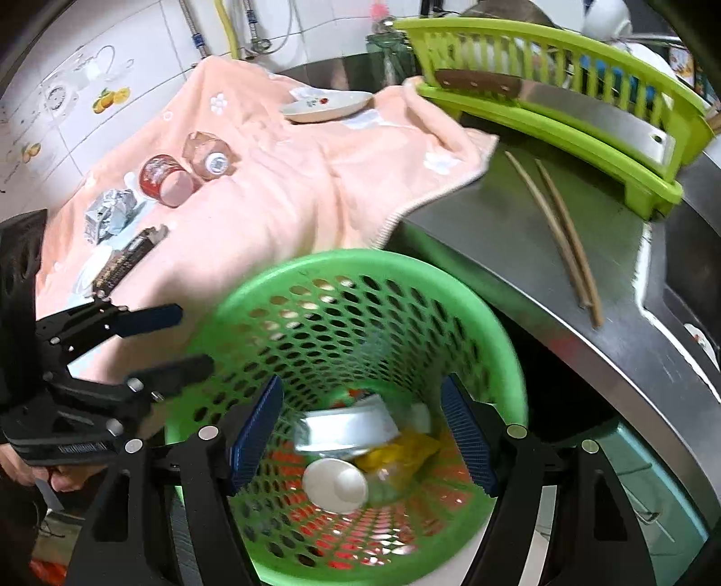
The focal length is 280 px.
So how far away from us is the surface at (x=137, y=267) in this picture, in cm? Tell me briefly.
25.6 centimeters.
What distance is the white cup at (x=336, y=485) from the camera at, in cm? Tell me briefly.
26.6 centimeters.
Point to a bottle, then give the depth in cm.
(x=210, y=158), 29.9 centimeters
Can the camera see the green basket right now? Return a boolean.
True
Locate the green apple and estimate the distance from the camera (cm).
I can't answer that: there isn't a green apple in the photo.
